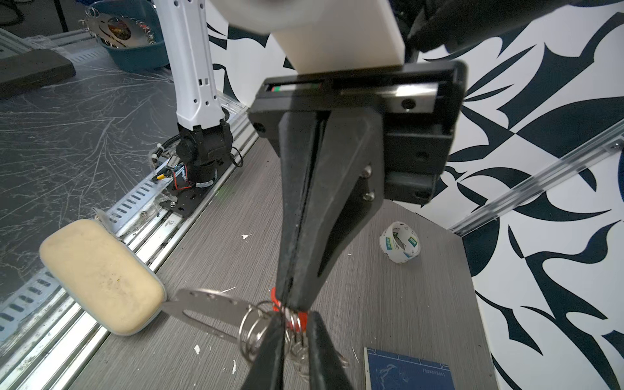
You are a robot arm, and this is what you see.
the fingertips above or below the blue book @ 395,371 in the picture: above
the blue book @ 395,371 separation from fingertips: 42 centimetres
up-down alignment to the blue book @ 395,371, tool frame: down by 35 centimetres
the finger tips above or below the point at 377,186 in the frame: below
